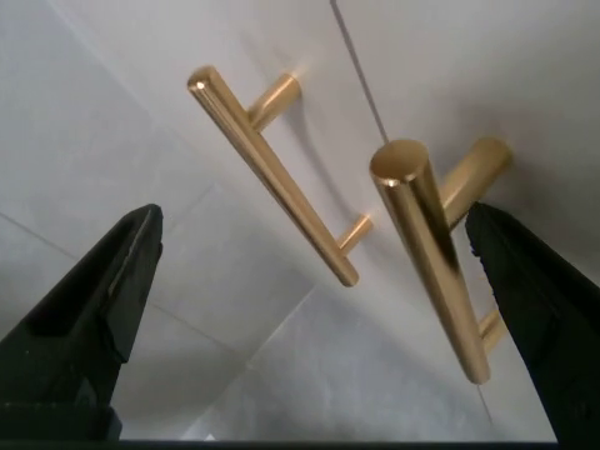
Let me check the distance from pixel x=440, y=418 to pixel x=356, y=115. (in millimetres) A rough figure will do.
around 647 millimetres
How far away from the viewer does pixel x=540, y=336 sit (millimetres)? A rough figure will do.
around 91 millimetres
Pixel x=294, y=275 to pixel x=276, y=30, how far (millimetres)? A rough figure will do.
around 719 millimetres
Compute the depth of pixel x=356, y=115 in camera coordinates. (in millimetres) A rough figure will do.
around 145 millimetres
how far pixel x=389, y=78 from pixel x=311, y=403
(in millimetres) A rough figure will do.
around 756 millimetres
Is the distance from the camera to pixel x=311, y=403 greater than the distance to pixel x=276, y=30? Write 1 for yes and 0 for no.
1
